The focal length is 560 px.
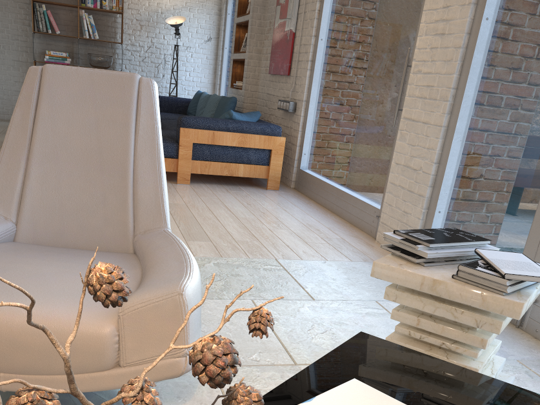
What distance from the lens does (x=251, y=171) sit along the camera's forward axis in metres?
5.94

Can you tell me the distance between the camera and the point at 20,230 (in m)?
1.97

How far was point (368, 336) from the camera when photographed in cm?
168

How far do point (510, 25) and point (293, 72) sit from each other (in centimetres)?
325

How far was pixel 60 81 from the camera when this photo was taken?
2.07m

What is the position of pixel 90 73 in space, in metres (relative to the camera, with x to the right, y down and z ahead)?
(-0.63, -0.44, 2.09)

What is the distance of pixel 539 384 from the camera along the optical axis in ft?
7.47

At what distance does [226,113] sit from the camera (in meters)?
5.90

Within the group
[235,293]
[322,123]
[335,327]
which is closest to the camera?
[335,327]

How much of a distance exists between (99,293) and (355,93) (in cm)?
492

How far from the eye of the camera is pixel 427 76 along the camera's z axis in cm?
393

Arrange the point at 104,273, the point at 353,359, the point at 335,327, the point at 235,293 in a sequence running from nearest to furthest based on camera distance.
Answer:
the point at 104,273 < the point at 353,359 < the point at 335,327 < the point at 235,293

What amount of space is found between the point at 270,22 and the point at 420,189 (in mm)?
4158

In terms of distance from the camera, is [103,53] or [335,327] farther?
[103,53]

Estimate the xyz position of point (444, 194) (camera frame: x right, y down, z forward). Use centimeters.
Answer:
(111, -4, 372)

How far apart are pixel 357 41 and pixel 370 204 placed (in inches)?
58.8

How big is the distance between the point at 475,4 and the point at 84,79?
2.46 metres

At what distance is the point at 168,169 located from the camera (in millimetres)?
5686

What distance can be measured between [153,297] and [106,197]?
74cm

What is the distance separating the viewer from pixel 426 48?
3.98 m

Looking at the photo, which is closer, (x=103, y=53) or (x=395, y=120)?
(x=395, y=120)

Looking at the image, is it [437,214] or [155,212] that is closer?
[155,212]

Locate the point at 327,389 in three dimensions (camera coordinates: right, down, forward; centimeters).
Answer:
(14, 45, 133)
